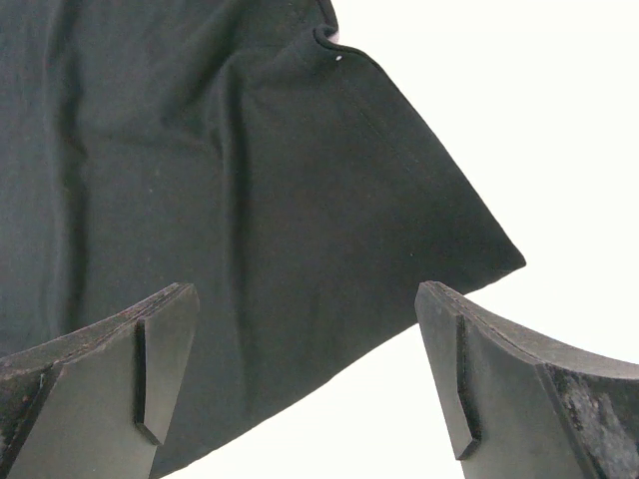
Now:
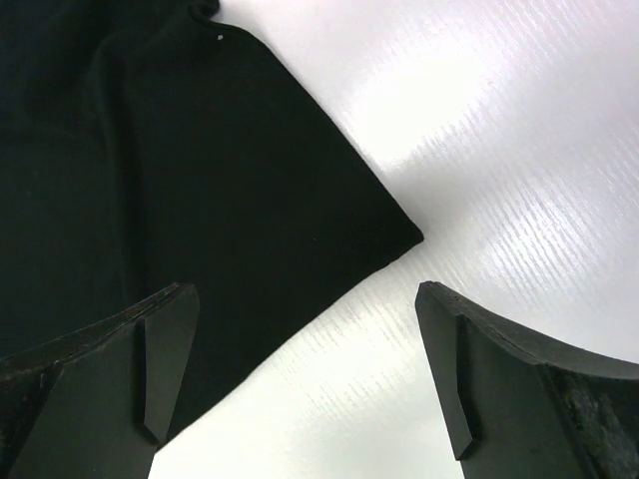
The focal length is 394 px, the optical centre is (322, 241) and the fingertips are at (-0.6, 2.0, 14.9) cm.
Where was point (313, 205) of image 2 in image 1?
[413, 221]
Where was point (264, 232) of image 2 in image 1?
[360, 242]
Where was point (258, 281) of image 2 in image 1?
[350, 289]
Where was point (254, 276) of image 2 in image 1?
[346, 284]
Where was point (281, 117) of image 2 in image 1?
[387, 133]
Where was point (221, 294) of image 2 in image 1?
[312, 298]
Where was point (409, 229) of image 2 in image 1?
[510, 250]
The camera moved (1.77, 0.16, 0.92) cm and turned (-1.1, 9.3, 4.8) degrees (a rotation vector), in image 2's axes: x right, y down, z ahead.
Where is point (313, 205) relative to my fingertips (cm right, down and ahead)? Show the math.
Match in image 1: (413, 221)
Lens distortion: small
Without the rotation = (413, 221) rotated by (1.1, -9.3, -4.8) degrees = (345, 209)
Disparity in x = 345 - 313 = 32 px
Pixels from centre = 345 - 322 = 23 px
Depth = (focal length × move right - pixels from centre × move ahead) / disparity = (394 × 1.77 - 23 × 0.92) / 32 = (697.38 - 21.16) / 32 = 676.22 / 32 = 21.1 cm
Right of the camera = (x - centre x) × depth / focal length = (313 - 322) × 21.1 / 394 = -0.5 cm
Down from the camera = (y - centre y) × depth / focal length = (205 - 241) × 21.1 / 394 = -1.9 cm
From the fingertips = (right, down, depth) - fingertips = (-0.5, -1.9, 21.1) - (-0.6, 2.0, 14.9) = (0.1, -3.9, 6.2) cm
Between the fingers? no
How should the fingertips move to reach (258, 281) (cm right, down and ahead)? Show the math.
Match in image 1: (350, 289)
Lens distortion: small
Without the rotation = (350, 289) rotated by (1.1, -9.3, -4.8) degrees = (290, 282)
Disparity in x = 290 - 258 = 32 px
Pixels from centre = 290 - 322 = -32 px
Depth = (focal length × move right - pixels from centre × move ahead) / disparity = (394 × 1.77 - (-32) × 0.92) / 32 = (697.38 - (-29.44)) / 32 = 726.82 / 32 = 22.7 cm
Right of the camera = (x - centre x) × depth / focal length = (258 - 322) × 22.7 / 394 = -3.7 cm
Down from the camera = (y - centre y) × depth / focal length = (281 - 241) × 22.7 / 394 = 2.3 cm
From the fingertips = (right, down, depth) - fingertips = (-3.7, 2.3, 22.7) - (-0.6, 2.0, 14.9) = (-3.1, 0.3, 7.8) cm
Between the fingers? no
